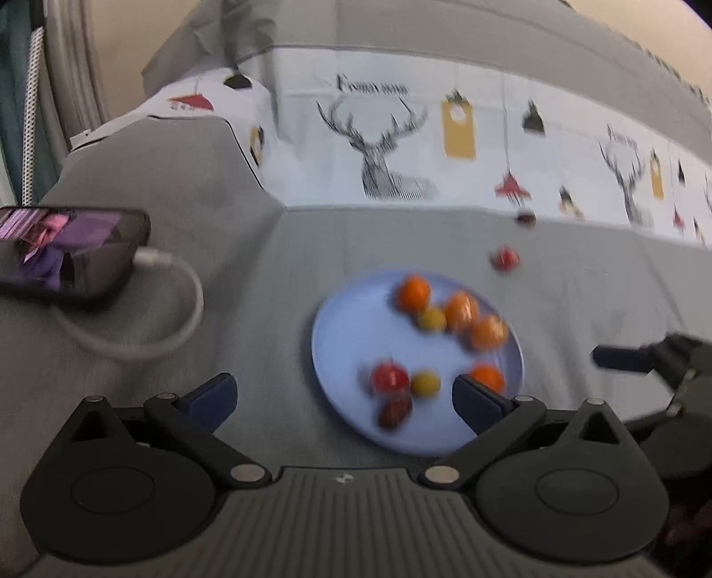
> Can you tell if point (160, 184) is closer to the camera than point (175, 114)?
yes
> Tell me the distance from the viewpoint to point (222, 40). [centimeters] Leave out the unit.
46.1
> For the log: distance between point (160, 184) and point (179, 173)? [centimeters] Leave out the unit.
2.7
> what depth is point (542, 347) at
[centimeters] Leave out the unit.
31.5
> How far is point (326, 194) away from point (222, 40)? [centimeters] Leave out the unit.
40.0
